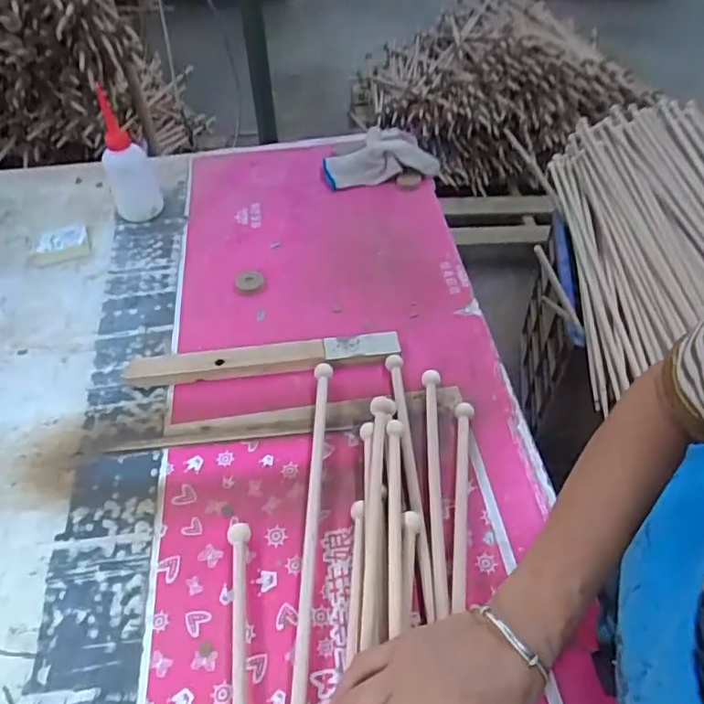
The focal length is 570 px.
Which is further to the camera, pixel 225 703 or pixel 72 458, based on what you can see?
pixel 72 458

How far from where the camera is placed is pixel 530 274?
1557 mm

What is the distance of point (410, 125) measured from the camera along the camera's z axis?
5.306 feet

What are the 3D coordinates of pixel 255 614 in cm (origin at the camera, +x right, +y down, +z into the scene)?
(-7.7, 20.9, 45.3)

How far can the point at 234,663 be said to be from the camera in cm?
43.0

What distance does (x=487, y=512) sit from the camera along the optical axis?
499 mm

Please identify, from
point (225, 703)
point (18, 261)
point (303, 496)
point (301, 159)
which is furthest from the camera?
point (301, 159)

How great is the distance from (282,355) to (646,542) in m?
0.39

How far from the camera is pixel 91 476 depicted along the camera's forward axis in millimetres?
539

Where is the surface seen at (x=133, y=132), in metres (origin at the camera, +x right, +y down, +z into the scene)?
(-0.582, -0.587, 1.521)

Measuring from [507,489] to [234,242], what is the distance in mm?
465

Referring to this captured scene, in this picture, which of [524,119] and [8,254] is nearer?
[8,254]

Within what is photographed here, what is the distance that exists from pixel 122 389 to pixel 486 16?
5.452 ft

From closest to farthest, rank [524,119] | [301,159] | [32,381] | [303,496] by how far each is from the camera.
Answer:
[303,496] < [32,381] < [301,159] < [524,119]

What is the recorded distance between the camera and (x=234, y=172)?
0.85 metres

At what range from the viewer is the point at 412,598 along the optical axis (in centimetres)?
45.4

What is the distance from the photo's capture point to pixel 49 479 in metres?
0.54

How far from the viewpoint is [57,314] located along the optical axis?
671mm

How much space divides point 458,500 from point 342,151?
55.7cm

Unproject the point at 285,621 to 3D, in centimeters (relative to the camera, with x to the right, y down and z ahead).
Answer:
(-5.2, 21.2, 44.8)

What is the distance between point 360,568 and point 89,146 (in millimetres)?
1192

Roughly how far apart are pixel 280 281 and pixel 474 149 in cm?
113.2

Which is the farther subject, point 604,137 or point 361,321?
point 604,137
